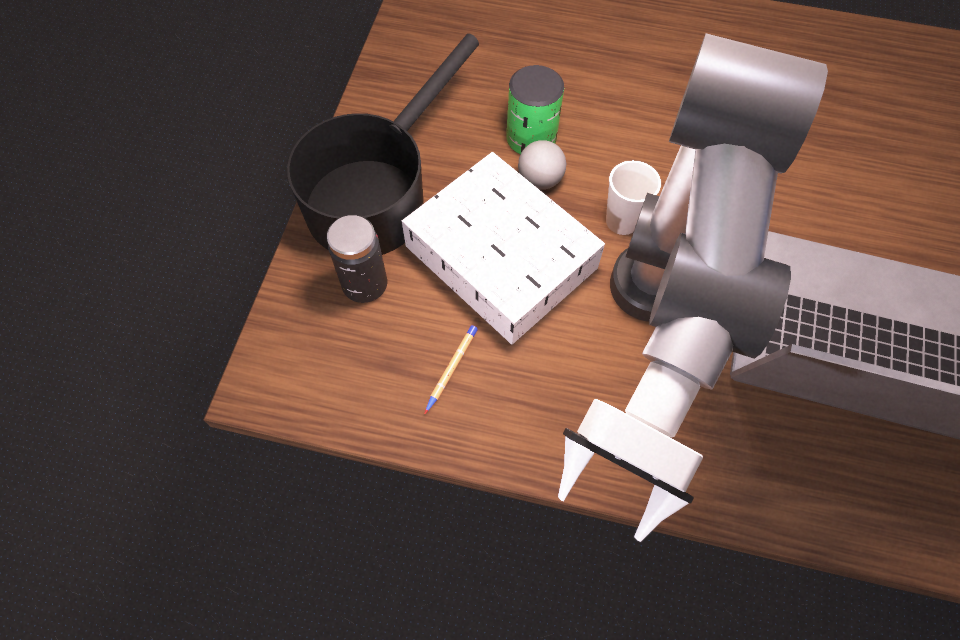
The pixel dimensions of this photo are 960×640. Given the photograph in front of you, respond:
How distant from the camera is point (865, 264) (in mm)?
939

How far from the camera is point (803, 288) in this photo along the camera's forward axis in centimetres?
92.2

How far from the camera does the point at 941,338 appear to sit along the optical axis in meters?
0.890

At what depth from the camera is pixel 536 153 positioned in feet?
3.128

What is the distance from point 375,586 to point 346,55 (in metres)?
1.689

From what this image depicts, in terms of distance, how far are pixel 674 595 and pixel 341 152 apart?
4.088ft

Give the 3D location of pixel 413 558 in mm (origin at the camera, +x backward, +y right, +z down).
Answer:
(-1658, -155, 557)

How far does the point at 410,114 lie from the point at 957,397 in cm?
69.6

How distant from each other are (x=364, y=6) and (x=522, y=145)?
1.766 meters

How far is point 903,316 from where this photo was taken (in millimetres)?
905

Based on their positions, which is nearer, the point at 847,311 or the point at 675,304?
the point at 675,304

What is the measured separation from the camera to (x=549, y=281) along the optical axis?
868 mm

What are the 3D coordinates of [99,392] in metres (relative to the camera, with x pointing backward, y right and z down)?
(-1.839, -0.986, 0.188)

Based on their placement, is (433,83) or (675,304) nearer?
(675,304)

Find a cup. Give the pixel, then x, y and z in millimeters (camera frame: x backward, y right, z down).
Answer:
(631,187), at (-954, 204, -178)

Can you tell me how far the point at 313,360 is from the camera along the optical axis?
887 mm

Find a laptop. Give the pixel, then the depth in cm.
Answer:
[867, 329], 89.5 cm

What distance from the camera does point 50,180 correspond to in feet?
7.030

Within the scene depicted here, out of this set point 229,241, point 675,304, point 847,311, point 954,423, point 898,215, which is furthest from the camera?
point 229,241
